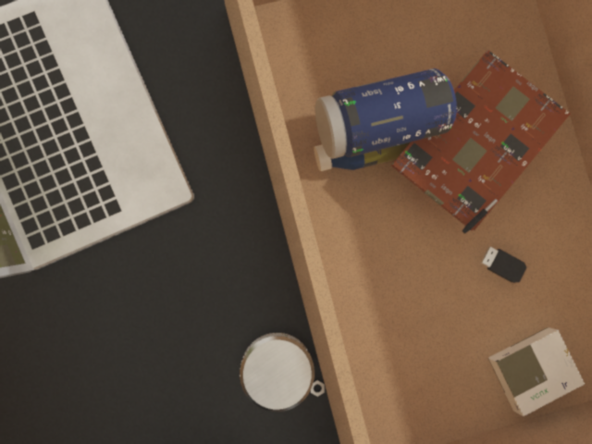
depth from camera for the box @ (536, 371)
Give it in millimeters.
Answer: 630
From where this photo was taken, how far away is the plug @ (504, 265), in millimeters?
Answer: 653
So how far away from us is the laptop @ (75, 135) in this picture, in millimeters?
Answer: 634
